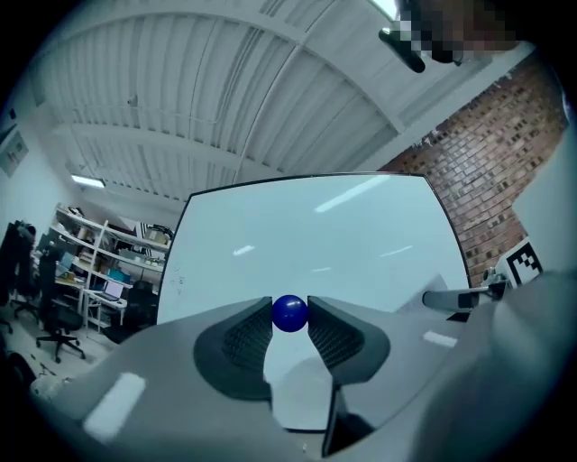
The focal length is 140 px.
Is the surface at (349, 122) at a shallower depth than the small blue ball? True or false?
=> False.
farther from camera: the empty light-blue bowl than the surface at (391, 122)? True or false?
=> Not in this picture.
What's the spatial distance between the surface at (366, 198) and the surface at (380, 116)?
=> 153.4 centimeters.
